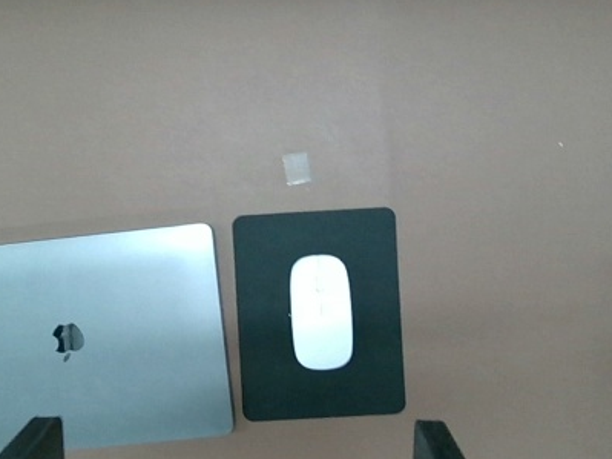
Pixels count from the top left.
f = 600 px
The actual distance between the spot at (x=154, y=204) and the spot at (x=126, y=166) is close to 5 cm.
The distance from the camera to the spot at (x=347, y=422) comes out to 60 cm.
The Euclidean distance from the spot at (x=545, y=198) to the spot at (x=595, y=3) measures 20 cm.
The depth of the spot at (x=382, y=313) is 60 cm.
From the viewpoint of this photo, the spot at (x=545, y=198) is 60 cm away.
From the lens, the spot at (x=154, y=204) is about 59 cm away.
